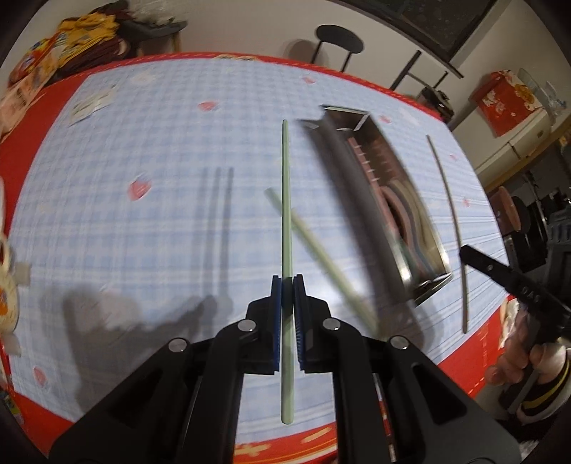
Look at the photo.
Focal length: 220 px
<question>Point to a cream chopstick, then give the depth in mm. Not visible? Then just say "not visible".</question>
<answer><455, 220>, 336 mm</answer>
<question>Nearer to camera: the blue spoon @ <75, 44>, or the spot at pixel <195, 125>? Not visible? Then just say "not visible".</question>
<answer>not visible</answer>
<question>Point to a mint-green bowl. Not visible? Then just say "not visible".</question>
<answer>not visible</answer>
